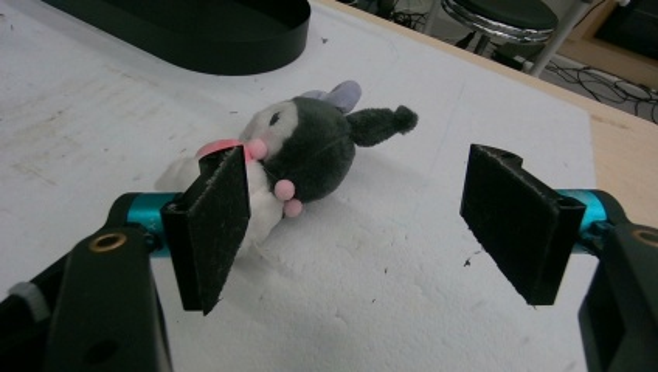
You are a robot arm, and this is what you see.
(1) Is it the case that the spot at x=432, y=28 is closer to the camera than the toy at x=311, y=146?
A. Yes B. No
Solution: B
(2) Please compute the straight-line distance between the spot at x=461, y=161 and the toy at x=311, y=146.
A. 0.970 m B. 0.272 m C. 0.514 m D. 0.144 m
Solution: D
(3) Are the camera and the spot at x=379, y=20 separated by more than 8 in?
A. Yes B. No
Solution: A
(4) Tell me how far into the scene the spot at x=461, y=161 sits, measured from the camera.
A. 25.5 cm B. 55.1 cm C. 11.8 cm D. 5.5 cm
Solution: A
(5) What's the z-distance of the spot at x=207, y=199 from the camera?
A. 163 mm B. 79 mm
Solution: B
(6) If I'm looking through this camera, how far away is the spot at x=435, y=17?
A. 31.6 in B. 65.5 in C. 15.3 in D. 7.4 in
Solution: B
